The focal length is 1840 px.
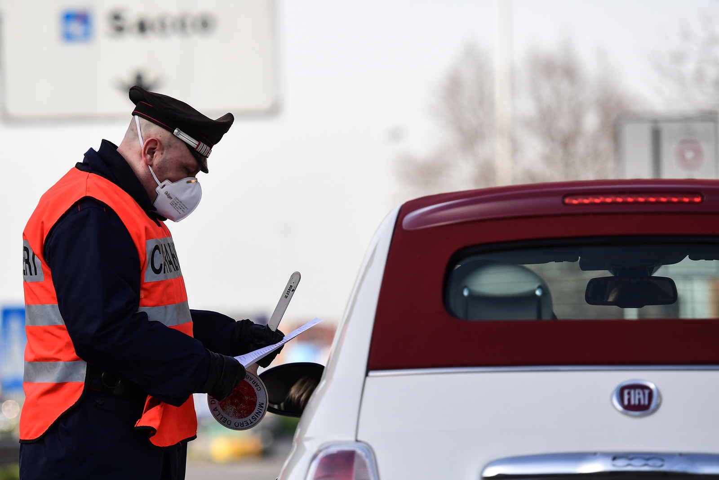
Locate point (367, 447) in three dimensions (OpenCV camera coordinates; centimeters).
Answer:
(2, 45, 396)

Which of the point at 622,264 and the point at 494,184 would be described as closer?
the point at 622,264

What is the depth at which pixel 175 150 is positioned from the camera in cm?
629

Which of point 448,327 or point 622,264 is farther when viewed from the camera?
point 622,264

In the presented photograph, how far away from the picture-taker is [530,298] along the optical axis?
4480 mm

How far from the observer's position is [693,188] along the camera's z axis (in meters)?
4.52

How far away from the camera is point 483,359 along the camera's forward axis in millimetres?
4078

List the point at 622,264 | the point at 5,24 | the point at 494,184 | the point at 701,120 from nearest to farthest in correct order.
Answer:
the point at 622,264, the point at 5,24, the point at 701,120, the point at 494,184

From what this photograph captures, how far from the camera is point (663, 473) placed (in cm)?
371

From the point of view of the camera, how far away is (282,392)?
237 inches

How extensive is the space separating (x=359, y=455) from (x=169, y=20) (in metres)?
6.58

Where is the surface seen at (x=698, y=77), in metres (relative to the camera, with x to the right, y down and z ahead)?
(3.86, -1.86, 20.98)

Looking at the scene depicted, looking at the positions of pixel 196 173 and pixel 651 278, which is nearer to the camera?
pixel 651 278

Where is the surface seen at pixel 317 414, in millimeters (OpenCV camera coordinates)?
(-97, 402, 4234)

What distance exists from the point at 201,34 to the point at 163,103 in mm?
4153

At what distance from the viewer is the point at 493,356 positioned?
407 centimetres

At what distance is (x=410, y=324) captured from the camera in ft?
14.0

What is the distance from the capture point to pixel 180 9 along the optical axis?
10.2m

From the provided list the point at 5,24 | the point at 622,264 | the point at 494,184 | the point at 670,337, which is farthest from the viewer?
the point at 494,184

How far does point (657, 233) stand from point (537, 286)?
33cm

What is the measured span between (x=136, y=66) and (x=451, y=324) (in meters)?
6.46

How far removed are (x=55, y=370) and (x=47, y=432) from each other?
19 cm

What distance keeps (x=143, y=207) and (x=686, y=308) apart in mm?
2312
